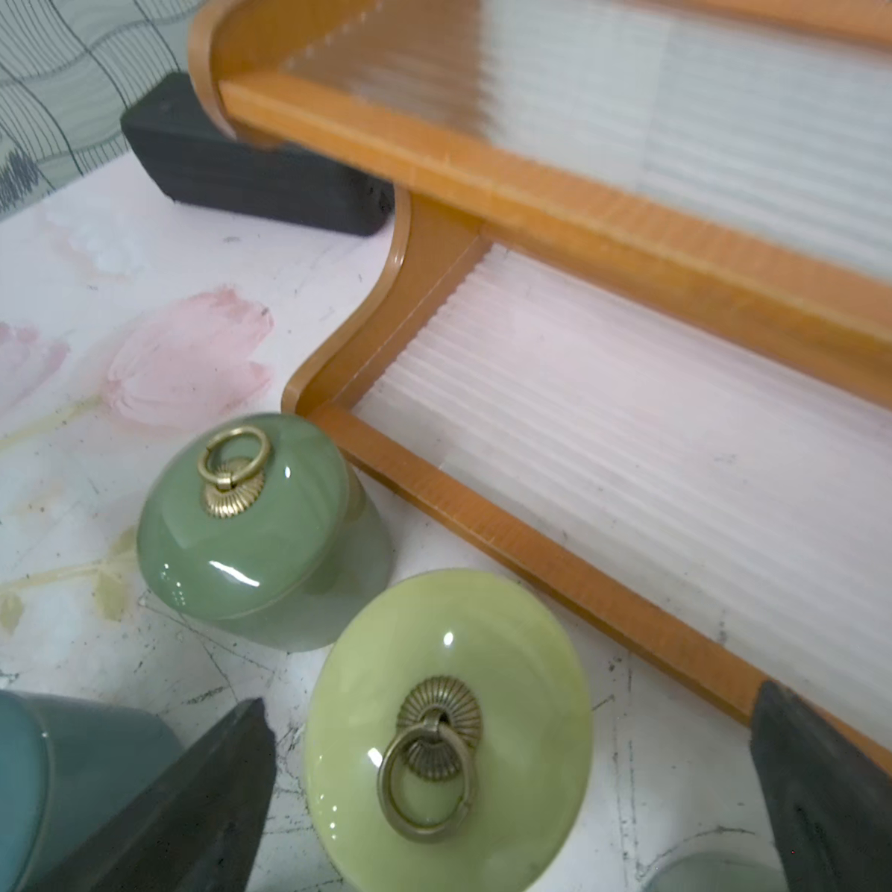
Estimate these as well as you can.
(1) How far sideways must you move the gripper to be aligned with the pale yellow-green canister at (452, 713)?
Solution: left by 0.015 m
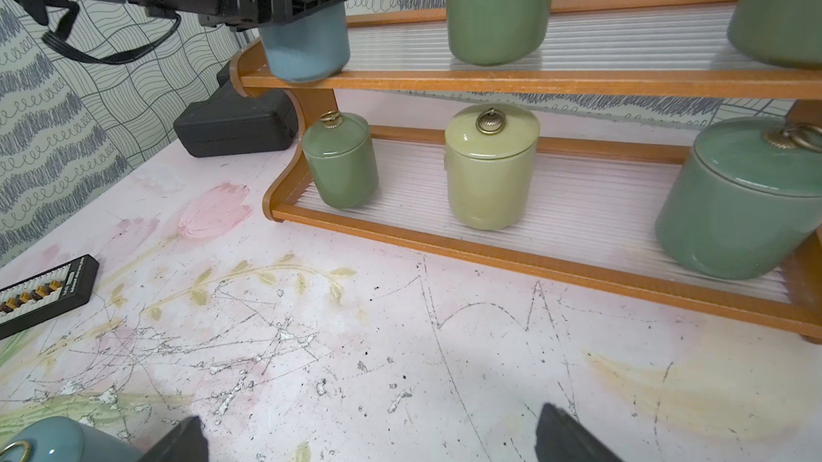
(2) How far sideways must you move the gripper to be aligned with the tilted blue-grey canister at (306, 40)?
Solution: left by 0.055 m
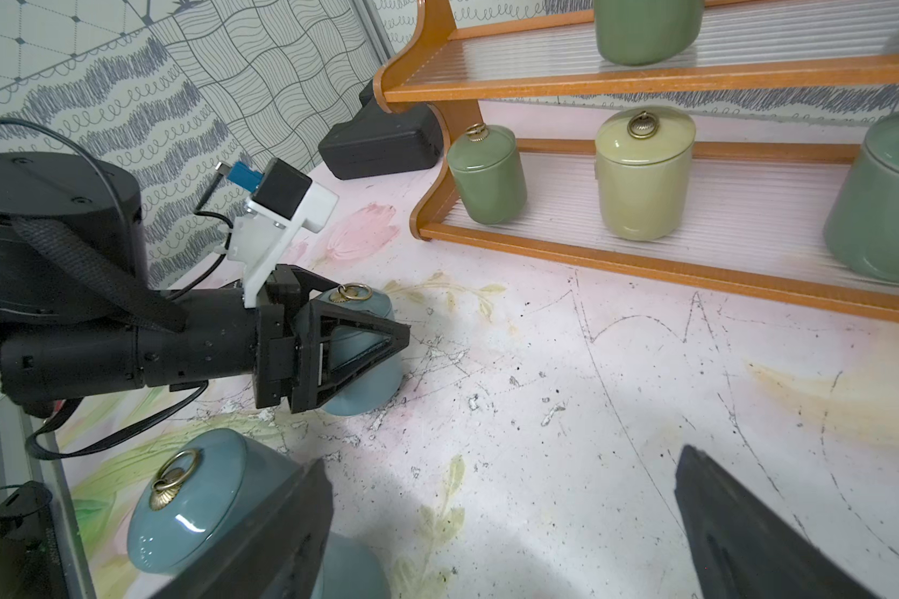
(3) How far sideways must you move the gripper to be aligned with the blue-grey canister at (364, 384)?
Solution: left by 0.112 m
